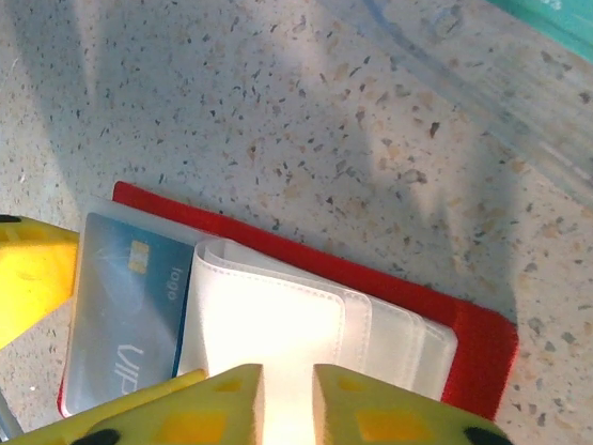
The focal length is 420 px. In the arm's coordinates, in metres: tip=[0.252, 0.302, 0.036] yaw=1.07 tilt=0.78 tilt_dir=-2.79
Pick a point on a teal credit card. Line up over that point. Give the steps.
Teal credit card: pixel (574, 5)
Where the gripper would land: (324, 368)
Offset right in the image ≈ 0.053 m
Offset up in the image ≈ 0.078 m
Image right, in the arm's axes = (cos(yaw), sin(yaw)) = (cos(1.07), sin(1.07)) = (0.480, 0.877)
Image up, in the arm's axes = (-sin(yaw), cos(yaw)) = (-0.877, 0.480)
Move = offset right * image right + offset up * image up = 0.053 * (0.480, 0.877) + 0.078 * (-0.877, 0.480) = (-0.043, 0.084) m
Target = tip + move = (0.252, 0.302) + (-0.043, 0.084) = (0.209, 0.386) m
Length of the move = sqrt((-0.043)^2 + 0.084^2) = 0.094 m
Already lined up (within 0.02 m)? 0.094 >= 0.02, so no
